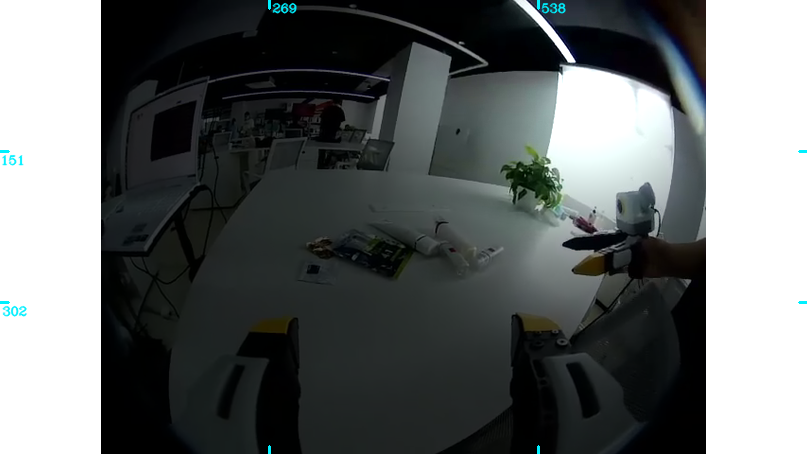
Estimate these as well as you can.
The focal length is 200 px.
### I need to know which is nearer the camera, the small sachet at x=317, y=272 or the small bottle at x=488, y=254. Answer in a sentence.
For the small sachet at x=317, y=272 versus the small bottle at x=488, y=254, closer to the camera is the small sachet.

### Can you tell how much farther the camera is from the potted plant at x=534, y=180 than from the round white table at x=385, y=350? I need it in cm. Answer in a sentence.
The depth of the potted plant at x=534, y=180 minus the depth of the round white table at x=385, y=350 comes out to 67.8 centimetres.

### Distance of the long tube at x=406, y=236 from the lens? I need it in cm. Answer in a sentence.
The z-distance from the camera to the long tube at x=406, y=236 is 44.9 centimetres.

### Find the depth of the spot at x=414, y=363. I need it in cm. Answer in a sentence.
In this image, the depth of the spot at x=414, y=363 is roughly 20.2 centimetres.

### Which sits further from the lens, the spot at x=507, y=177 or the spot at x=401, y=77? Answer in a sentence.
As for the spot at x=401, y=77 and the spot at x=507, y=177, the farther away is the spot at x=401, y=77.

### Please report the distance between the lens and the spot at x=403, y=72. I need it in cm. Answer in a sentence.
The spot at x=403, y=72 lies at roughly 238.2 centimetres from the camera.

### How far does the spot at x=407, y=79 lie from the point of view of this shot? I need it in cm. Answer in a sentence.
The estimated depth of the spot at x=407, y=79 from the camera is 239.5 centimetres.

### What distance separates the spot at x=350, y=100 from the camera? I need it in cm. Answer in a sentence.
The range from the camera to the spot at x=350, y=100 is 509.2 centimetres.

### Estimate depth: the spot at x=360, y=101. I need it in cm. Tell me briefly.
The spot at x=360, y=101 sits 523.5 centimetres from the camera.

